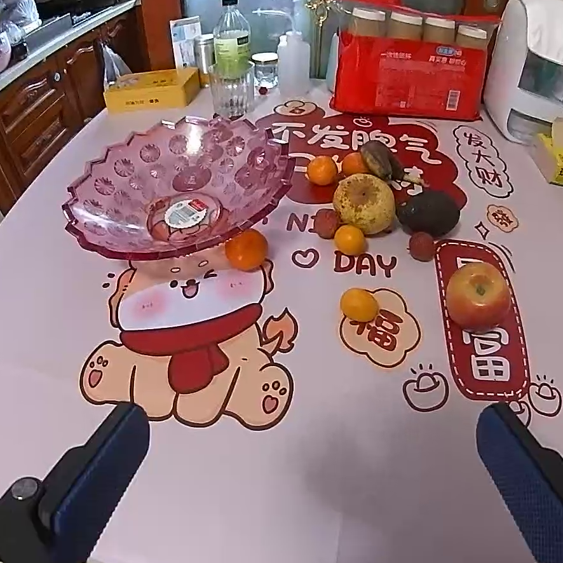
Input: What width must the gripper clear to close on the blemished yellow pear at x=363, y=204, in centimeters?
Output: 7.6 cm
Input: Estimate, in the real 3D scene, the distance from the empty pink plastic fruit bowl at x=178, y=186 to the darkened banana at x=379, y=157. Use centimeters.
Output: 27.2 cm
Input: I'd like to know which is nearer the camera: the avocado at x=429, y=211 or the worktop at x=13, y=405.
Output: the worktop
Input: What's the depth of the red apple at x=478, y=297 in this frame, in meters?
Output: 0.350 m
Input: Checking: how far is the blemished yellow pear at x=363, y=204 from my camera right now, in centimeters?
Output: 41.4 cm
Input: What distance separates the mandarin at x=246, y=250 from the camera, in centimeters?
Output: 39.8 cm
